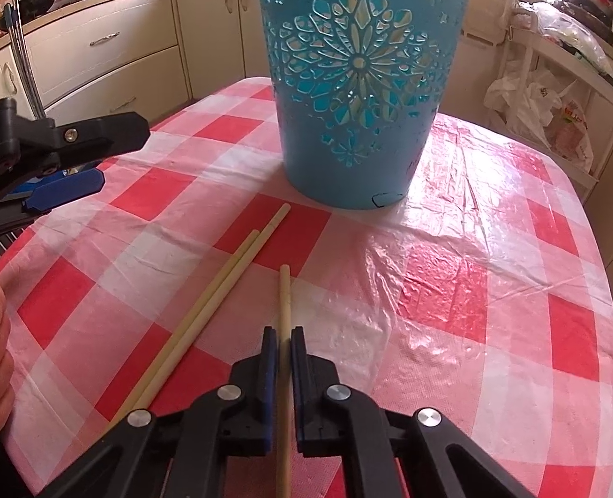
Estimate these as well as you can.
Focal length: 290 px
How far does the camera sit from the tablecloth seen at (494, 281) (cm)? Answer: 15.6 cm.
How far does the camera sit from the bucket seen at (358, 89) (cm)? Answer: 12.8 cm.
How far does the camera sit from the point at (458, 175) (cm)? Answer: 23.3 cm.
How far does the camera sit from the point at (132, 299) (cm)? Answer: 14.1 cm.
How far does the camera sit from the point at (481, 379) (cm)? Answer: 11.5 cm.
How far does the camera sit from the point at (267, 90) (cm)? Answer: 35.6 cm.
